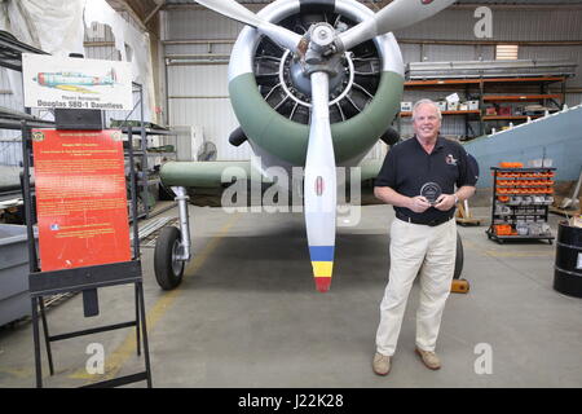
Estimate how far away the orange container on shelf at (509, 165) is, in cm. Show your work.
Edges: (499, 164), (523, 164)
Actual span ≈ 33.3 cm
Span in pixels = 523 - 499 = 24 px
Focal length ≈ 370 px
Depth = focal length × actual span / span in pixels = 370 × 33.3 / 24 = 513.4 cm
